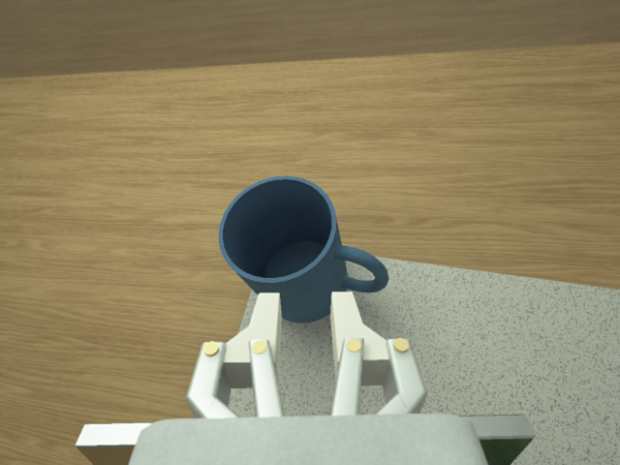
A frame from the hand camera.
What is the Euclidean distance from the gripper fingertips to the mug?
Around 8.0 inches, I'd say.
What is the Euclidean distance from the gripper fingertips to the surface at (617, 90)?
Around 17.2 inches, I'd say.
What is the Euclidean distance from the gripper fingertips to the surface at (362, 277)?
Around 7.5 inches, I'd say.
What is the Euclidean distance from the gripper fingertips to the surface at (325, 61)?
Around 16.5 inches, I'd say.
